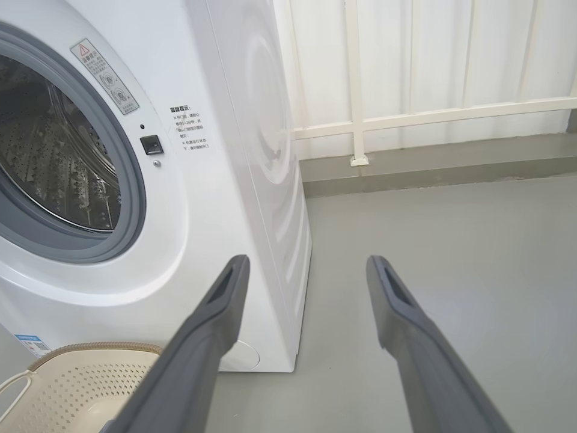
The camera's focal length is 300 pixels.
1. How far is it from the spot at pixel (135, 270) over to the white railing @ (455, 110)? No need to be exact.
1070 millimetres
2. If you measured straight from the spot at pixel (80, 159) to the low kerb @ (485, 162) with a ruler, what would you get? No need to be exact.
1122 millimetres
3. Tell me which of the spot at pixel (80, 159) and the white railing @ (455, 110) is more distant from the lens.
The white railing @ (455, 110)
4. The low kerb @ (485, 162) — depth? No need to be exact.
957 millimetres
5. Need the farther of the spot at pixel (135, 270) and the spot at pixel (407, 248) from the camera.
The spot at pixel (407, 248)
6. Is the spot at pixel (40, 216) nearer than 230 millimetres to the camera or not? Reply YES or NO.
NO
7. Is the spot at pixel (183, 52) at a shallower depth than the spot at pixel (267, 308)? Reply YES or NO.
YES
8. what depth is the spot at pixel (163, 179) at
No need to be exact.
371 millimetres
